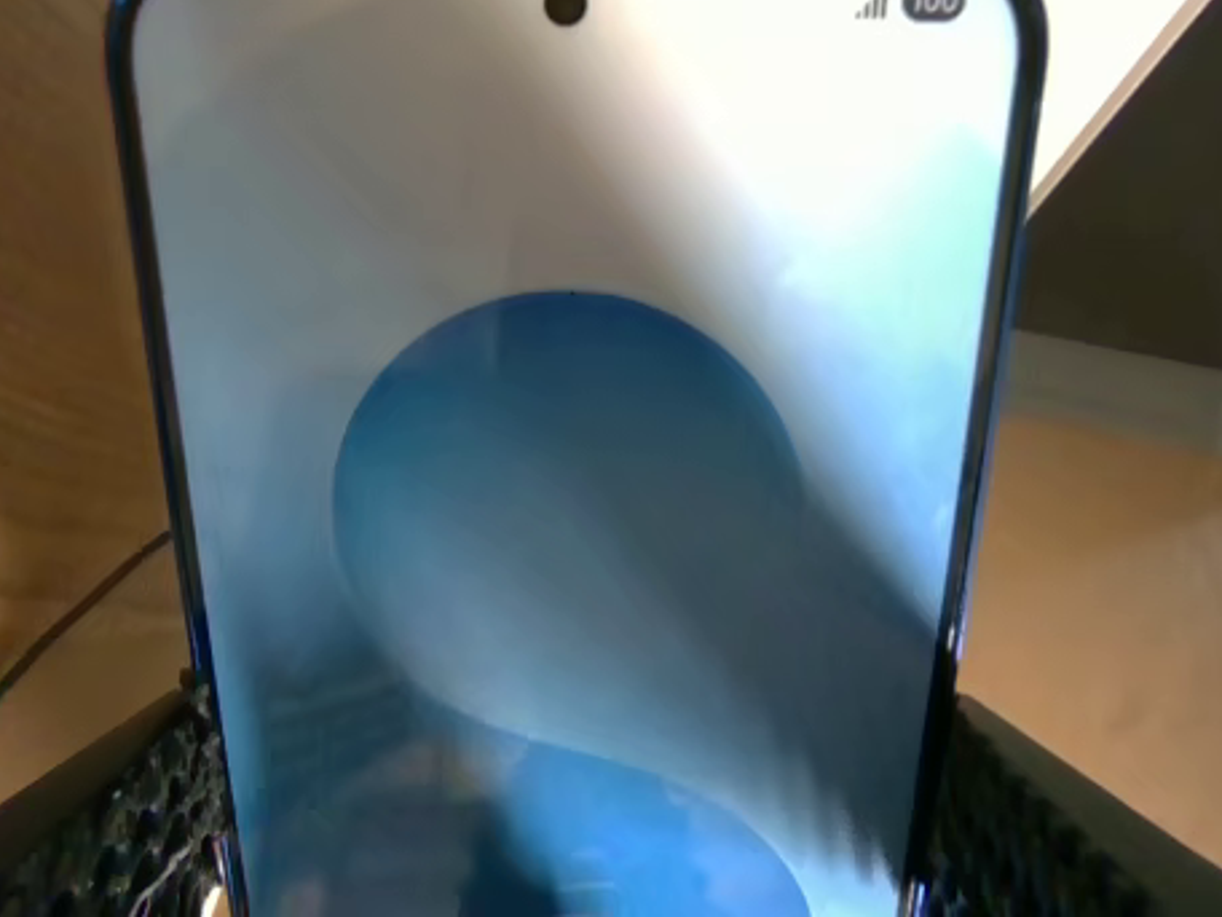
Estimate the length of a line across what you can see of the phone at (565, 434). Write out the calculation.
Physical span ≈ 7.6 cm
Edges: (162, 434), (987, 434)
Span in the image = 987 − 162 = 825 px
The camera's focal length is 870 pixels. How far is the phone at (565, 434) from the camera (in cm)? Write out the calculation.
Depth = focal length × physical span / span in the image = 870 × 7.6 / 825 = 8.0 cm
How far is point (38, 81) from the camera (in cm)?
26.2
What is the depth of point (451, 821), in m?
0.092
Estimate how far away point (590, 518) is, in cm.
8.2
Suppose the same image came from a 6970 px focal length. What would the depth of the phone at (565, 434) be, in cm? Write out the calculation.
Depth = focal length × physical span / span in the image = 6970 × 7.6 / 825 = 64.2 cm
